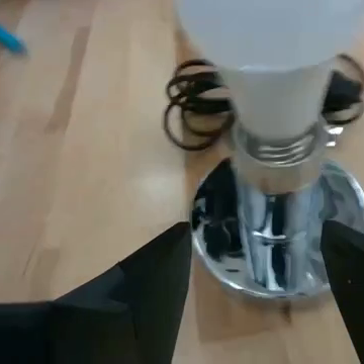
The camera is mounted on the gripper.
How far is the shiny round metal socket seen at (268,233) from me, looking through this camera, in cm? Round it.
Its depth is about 16 centimeters.

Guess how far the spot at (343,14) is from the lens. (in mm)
The camera is 80 millimeters from the spot at (343,14).

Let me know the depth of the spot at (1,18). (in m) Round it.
I'd say 0.43 meters.

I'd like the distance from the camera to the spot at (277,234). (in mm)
It's roughly 159 millimeters from the lens.

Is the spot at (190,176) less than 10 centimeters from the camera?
no

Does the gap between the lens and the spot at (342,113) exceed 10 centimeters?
yes

